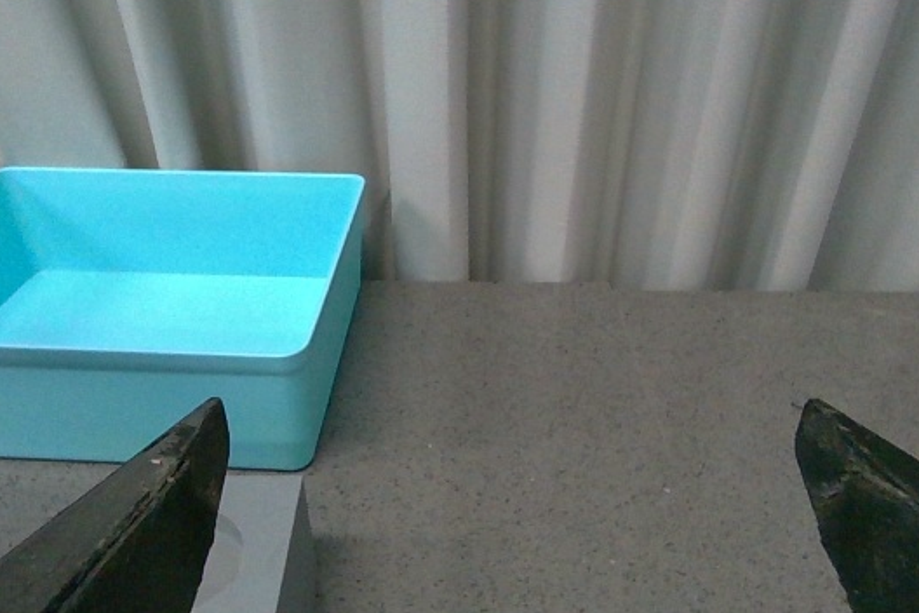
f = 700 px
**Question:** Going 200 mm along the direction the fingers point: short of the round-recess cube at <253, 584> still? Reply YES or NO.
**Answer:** NO

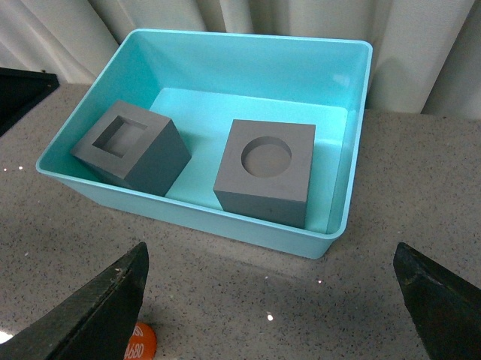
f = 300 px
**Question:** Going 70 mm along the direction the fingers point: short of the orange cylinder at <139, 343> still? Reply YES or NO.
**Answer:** YES

